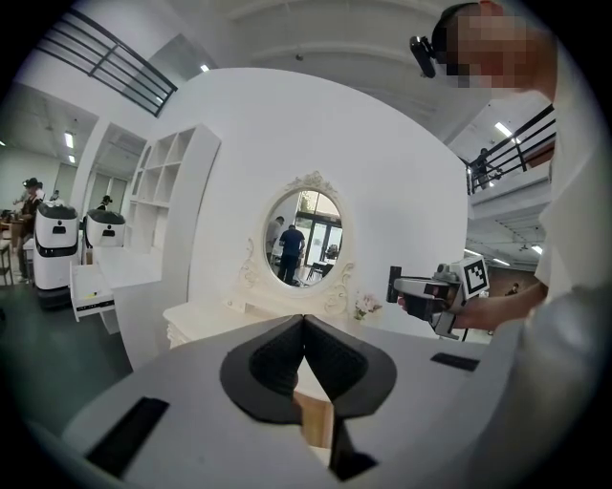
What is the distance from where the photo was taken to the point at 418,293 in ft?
0.72

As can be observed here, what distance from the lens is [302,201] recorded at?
82.7 centimetres

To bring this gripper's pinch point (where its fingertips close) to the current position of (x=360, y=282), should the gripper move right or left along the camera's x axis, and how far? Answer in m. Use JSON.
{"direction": "right", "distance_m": 0.299}

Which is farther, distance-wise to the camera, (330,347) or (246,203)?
(246,203)

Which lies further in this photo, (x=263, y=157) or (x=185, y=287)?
(x=185, y=287)

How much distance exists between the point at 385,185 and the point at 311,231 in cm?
50.7

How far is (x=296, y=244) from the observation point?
0.83 m

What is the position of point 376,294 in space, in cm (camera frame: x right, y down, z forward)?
(39.6, 27.4, 72.0)

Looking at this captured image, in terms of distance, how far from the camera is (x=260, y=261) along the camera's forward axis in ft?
2.72

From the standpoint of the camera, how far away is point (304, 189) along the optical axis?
799 millimetres

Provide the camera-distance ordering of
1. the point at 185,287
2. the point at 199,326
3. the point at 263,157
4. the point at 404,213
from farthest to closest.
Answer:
the point at 185,287
the point at 263,157
the point at 404,213
the point at 199,326

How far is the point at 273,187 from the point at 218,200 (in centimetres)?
44.4

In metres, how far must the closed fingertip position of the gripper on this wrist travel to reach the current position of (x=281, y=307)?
0.71

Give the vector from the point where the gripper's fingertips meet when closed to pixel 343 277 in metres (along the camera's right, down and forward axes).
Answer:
(0.205, 0.122, 0.637)

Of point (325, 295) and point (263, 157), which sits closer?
point (325, 295)

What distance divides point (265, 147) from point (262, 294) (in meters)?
0.97

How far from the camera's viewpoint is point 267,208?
82.2cm

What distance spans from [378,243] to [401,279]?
0.53 m

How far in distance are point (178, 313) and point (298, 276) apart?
2.198 feet

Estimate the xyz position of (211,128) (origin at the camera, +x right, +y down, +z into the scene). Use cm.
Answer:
(-86.9, -110.3, 100.3)

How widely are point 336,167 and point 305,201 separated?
0.27 meters

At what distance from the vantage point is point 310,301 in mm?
773

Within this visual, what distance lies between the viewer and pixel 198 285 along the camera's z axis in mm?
962

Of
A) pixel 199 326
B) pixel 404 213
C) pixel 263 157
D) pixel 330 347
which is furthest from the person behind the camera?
pixel 263 157

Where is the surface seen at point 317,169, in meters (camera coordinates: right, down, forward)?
(0.082, -0.444, 0.789)

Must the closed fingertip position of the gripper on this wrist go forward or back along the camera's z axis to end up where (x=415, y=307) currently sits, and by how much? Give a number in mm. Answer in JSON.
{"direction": "forward", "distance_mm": 125}

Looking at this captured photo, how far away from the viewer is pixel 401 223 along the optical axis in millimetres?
708
